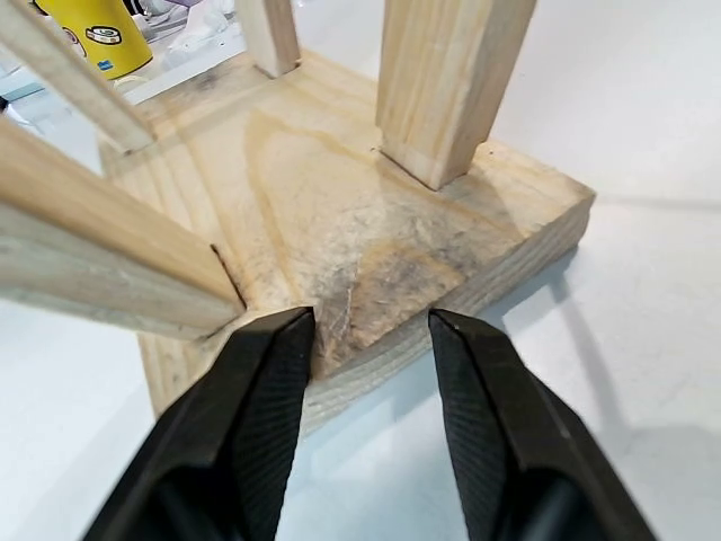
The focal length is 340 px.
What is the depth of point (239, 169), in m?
0.153
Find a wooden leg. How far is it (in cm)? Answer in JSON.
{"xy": [448, 50], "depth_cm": 9.7}
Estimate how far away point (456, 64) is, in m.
0.098
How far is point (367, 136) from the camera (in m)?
0.146
